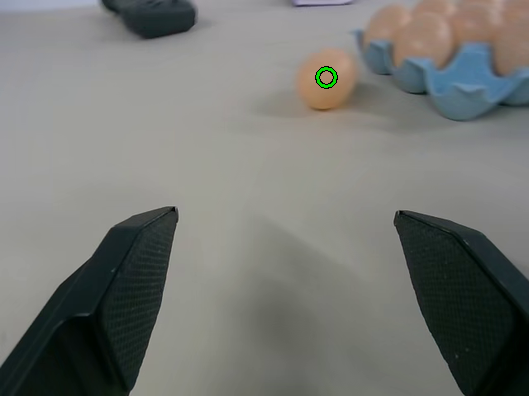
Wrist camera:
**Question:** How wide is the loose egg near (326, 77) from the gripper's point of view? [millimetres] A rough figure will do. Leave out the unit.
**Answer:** 43

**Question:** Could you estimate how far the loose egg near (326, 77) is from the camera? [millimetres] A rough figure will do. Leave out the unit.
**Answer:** 224

